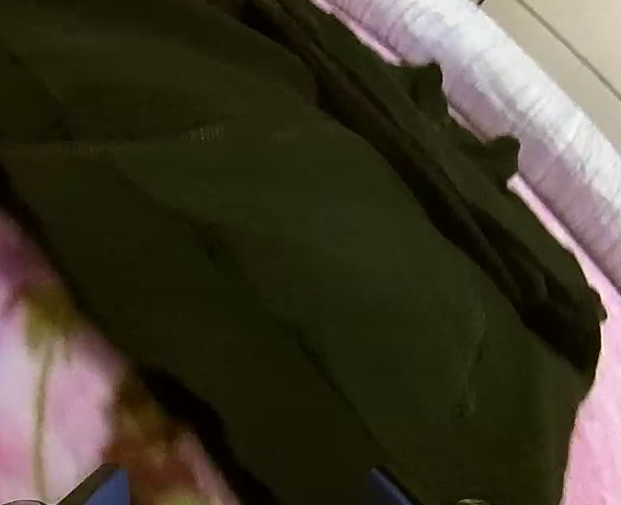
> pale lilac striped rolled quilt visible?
yes
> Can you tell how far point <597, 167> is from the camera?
about 79.6 centimetres
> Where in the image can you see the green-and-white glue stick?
not in view
